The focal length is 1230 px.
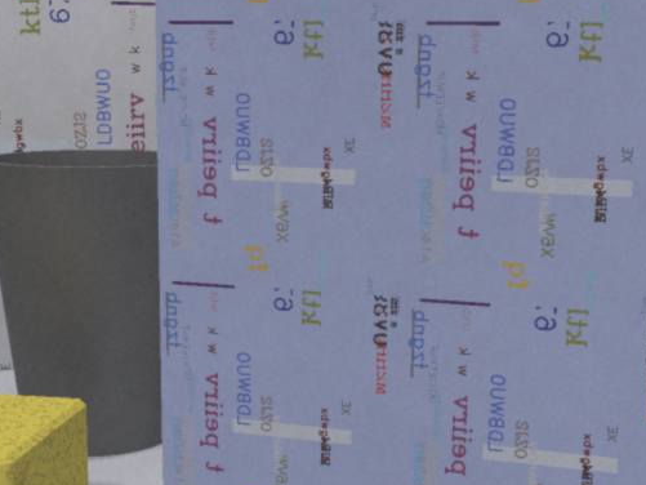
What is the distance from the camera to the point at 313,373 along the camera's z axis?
0.236 metres

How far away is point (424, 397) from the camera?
230mm

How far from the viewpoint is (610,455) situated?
221 millimetres

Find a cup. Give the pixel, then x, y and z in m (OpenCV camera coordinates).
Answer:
[83,284], at (-0.089, 0.016, 0.457)

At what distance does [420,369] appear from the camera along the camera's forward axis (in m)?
0.229

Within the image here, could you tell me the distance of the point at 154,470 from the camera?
0.461 m

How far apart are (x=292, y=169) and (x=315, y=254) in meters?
0.017

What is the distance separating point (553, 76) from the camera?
8.44 inches

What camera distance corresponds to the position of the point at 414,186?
22.5cm

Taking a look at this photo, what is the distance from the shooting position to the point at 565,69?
214 mm

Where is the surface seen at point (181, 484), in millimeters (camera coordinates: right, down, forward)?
(-29, 49, 249)

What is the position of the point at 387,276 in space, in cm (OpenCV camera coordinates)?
(1.2, 0.6, 22.9)
